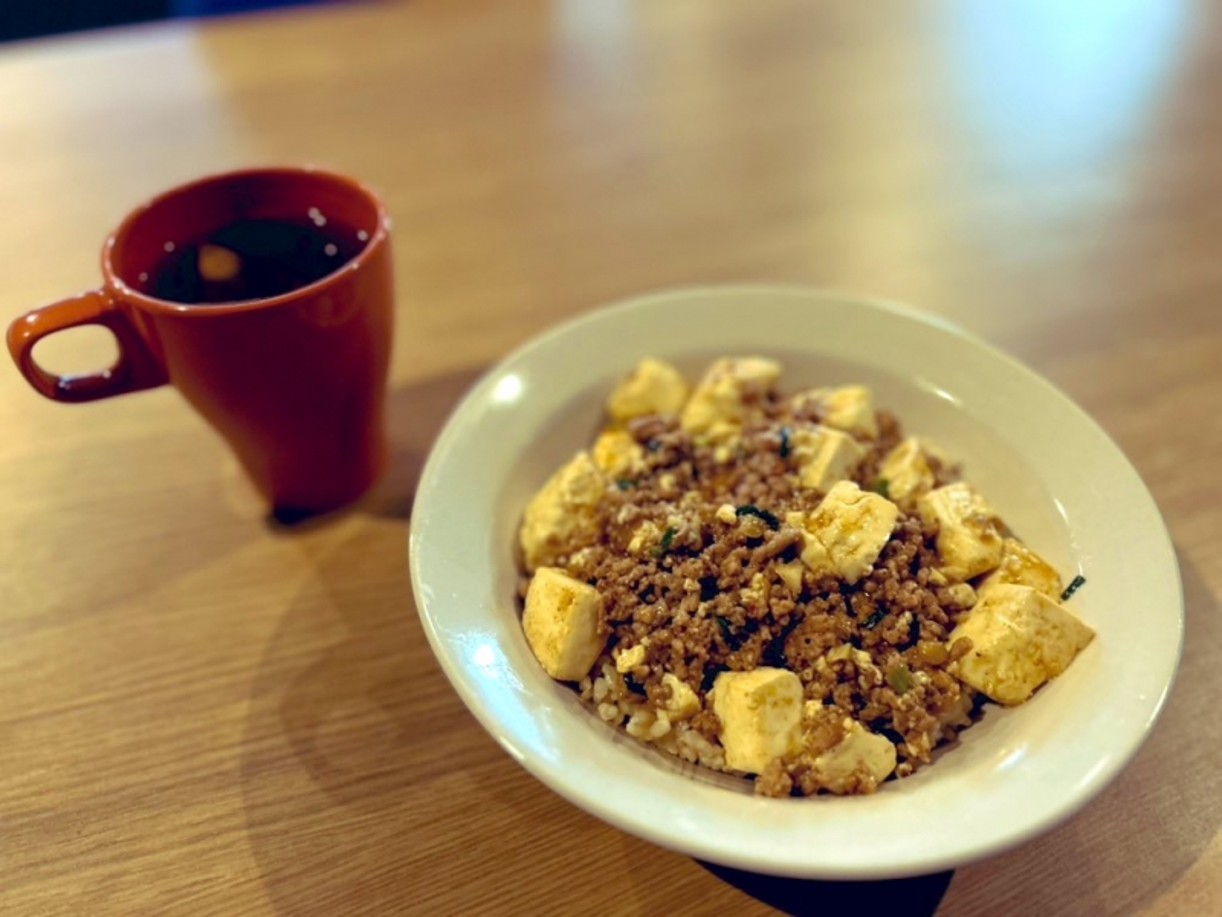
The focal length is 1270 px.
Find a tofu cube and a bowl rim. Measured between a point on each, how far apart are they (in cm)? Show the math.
Tofu cube: pixel (1016, 642), depth ≈ 36.6 cm
Bowl rim: pixel (720, 847), depth ≈ 31.9 cm
Difference in the image plane ≈ 10.0 cm
Depth difference = 36.6 − 31.9 = 4.7 cm
Total distance = √(difference in the image plane² + depth difference²) = √(10.0² + 4.7²) = 11.0 cm
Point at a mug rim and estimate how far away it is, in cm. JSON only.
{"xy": [255, 303], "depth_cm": 39.3}
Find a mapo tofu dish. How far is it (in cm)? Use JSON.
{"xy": [784, 581], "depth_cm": 38.4}
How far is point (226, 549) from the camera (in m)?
0.462
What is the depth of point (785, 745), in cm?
35.5
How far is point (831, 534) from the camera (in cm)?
38.9
